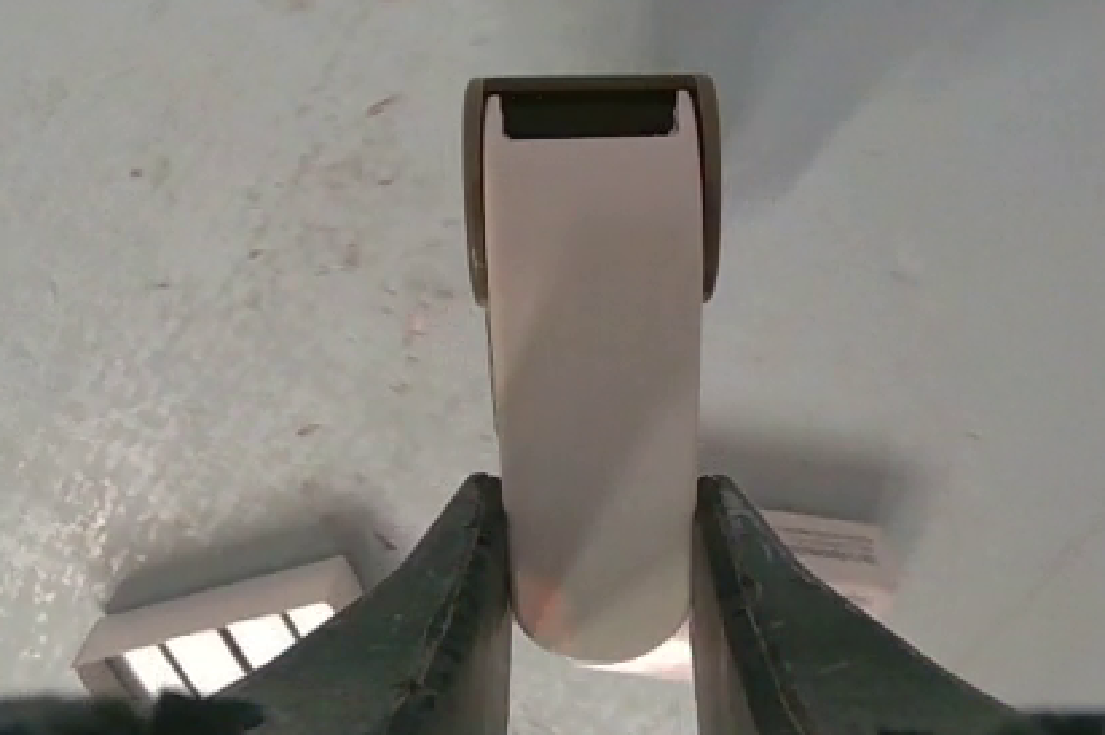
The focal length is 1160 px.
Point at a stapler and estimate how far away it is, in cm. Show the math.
Position in the image: (594, 331)
Edges: (592, 76), (592, 661)
Apparent size = 661 - 76 = 585 px
Physical size: about 6.8 cm
Distance from the camera = focal length * physical size / apparent size = 1160 * 6.8 / 585 = 13.5 cm
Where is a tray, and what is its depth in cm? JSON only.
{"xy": [221, 626], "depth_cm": 21.6}
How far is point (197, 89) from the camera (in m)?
0.177
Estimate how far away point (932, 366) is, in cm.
20.0
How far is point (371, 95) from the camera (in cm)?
17.7
